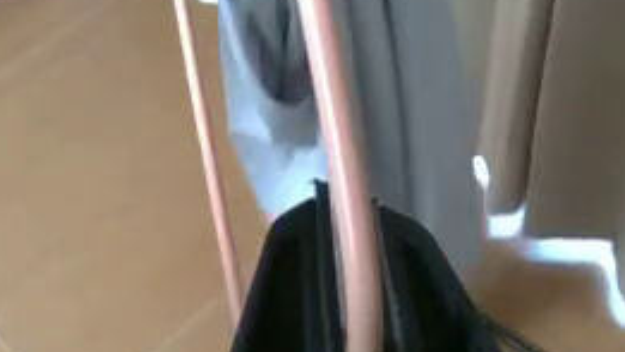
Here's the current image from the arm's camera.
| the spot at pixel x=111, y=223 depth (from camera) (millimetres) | 1445 |
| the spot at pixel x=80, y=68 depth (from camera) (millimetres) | 1683 |
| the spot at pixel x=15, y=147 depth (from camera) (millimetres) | 1595 |
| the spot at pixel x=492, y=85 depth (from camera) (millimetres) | 1115 |
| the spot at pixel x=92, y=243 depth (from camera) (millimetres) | 1428 |
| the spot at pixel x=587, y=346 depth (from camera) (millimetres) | 1135 |
